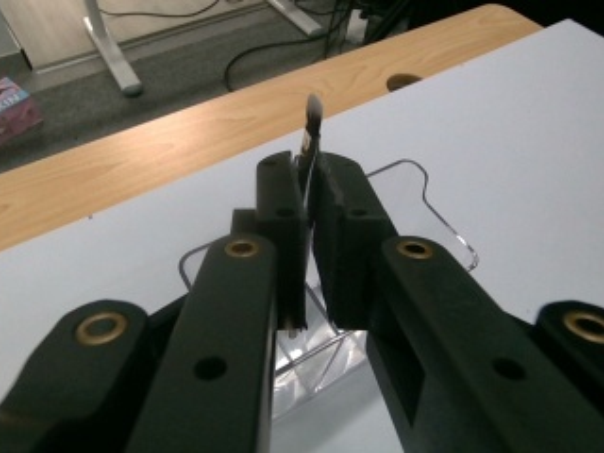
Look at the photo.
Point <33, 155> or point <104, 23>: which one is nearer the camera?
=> point <33, 155>
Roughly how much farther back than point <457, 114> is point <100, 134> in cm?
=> about 86.0 cm
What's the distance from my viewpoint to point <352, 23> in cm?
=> about 171.8 cm
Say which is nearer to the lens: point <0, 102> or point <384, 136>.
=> point <384, 136>
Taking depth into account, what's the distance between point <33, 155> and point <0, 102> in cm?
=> about 17.8 cm
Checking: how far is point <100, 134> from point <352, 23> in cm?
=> about 110.9 cm
